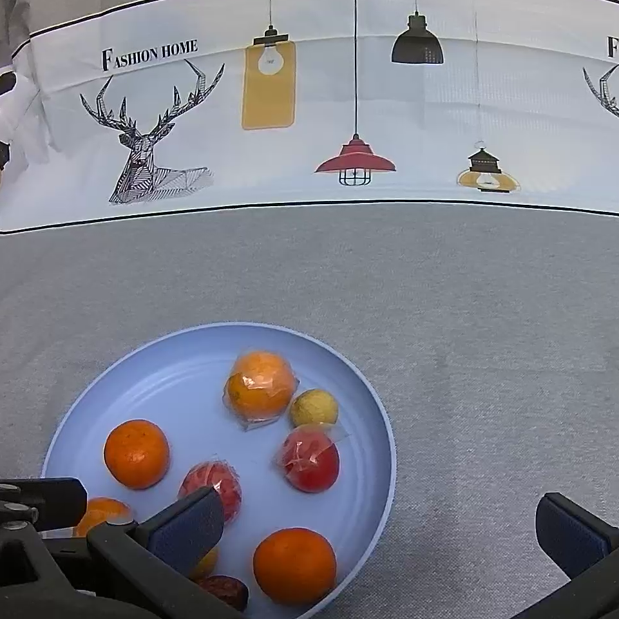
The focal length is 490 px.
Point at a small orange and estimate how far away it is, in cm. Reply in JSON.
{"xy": [294, 564], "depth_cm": 19.6}
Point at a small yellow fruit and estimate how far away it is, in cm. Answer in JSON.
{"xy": [314, 406], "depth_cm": 26.1}
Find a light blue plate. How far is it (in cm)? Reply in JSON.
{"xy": [82, 419], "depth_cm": 25.5}
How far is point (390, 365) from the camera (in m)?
0.308
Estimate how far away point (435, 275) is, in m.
0.367
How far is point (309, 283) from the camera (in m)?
0.361
